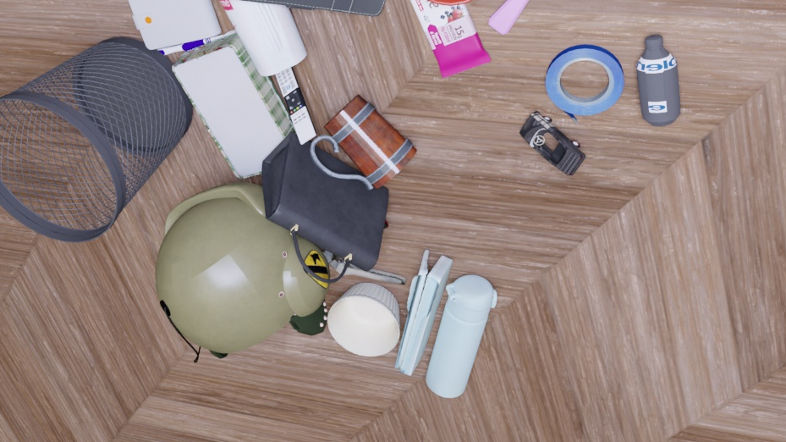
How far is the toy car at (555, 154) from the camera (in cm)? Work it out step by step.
Edges: (526, 119), (579, 166)
Physical size ≈ 9.2 cm
Size in the image = √((579 − 526)² + (166 − 119)²) = 71 px
Focal length ≈ 780 px
Depth = focal length × physical size / size in the image = 780 × 9.2 / 71 = 101.1 cm
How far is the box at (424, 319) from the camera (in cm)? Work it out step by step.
Edges: (442, 255), (403, 374)
Physical size ≈ 19.1 cm
Size in the image = √((442 − 403)² + (374 − 255)²) = 125 px
Depth = focal length × physical size / size in the image = 780 × 19.1 / 125 = 119.2 cm
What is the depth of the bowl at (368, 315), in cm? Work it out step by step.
Edges: (363, 282), (363, 356)
Physical size ≈ 11.7 cm
Size in the image = 356 − 282 = 74 px
Depth = focal length × physical size / size in the image = 780 × 11.7 / 74 = 123.3 cm
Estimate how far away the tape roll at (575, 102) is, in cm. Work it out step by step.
Edges: (545, 81), (624, 81)
Physical size ≈ 10.0 cm
Size in the image = 624 − 545 = 79 px
Depth = focal length × physical size / size in the image = 780 × 10.0 / 79 = 98.7 cm
